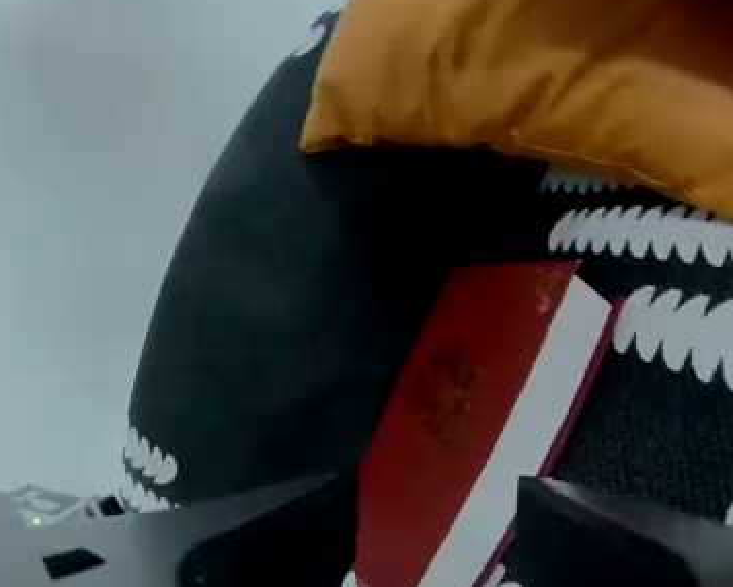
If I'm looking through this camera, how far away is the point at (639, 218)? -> 0.174 m
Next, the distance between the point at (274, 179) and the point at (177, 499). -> 0.351 m
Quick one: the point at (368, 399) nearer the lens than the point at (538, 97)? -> No
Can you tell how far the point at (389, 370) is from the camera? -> 0.295 m
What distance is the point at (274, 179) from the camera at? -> 0.289 m
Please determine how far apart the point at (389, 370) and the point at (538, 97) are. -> 0.249 m
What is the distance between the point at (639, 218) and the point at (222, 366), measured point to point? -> 0.378 m
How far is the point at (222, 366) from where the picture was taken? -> 0.292 m
